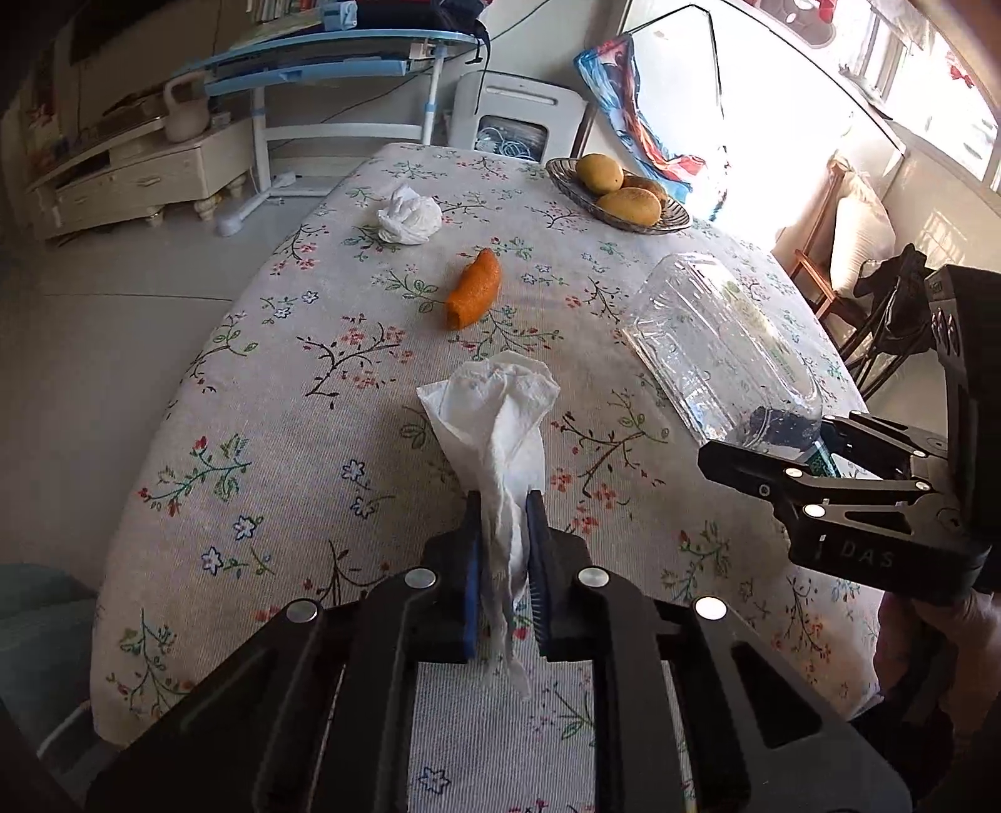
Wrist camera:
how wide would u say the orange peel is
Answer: 2.1cm
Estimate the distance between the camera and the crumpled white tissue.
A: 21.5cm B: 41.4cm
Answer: A
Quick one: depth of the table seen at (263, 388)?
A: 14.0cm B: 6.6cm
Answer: A
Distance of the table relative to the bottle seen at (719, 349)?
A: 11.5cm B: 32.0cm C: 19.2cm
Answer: C
